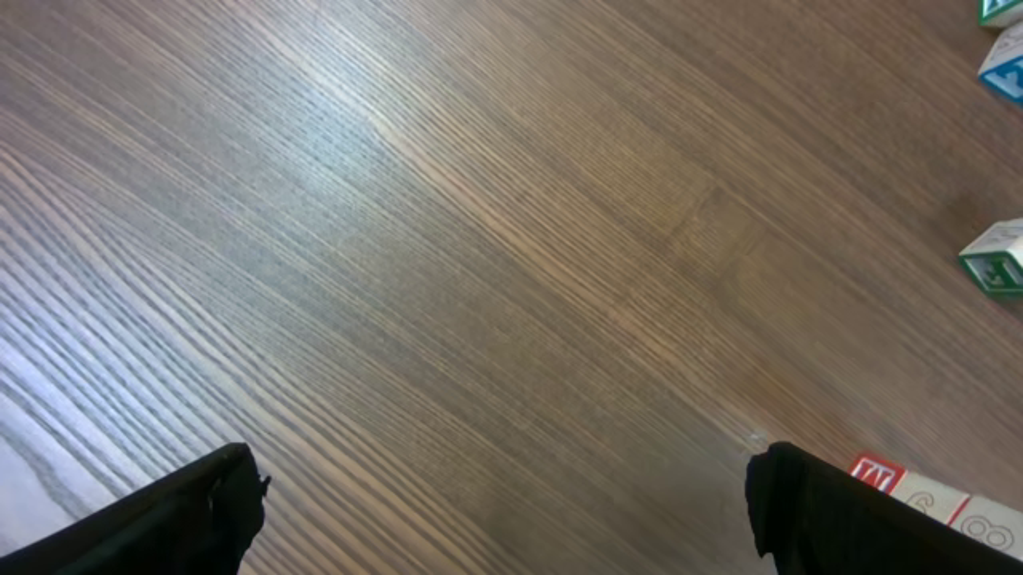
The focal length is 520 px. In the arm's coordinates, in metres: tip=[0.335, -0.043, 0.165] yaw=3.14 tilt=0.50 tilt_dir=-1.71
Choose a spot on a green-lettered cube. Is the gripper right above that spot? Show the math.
Green-lettered cube: pixel (993, 256)
Spot straight below the gripper: (488, 365)
Error right in the picture ≈ 0.265 m
Error up in the picture ≈ 0.058 m
Picture right, in the arm's axes = (cos(yaw), sin(yaw)) = (cos(3.14), sin(3.14)) = (-1.000, 0.002)
Picture up, in the arm's axes = (-sin(yaw), cos(yaw)) = (-0.002, -1.000)
Move = error right · picture right + error up · picture up = 0.265 · (-1.000, 0.002) + 0.058 · (-0.002, -1.000) = (-0.265, -0.057) m
Goal = tip + move = (0.335, -0.043) + (-0.265, -0.057) = (0.070, -0.100) m
Distance to move = √((-0.265)² + (-0.057)²) = 0.271 m
Lined up (within 0.02 m)? 0.271 ≥ 0.02, so no
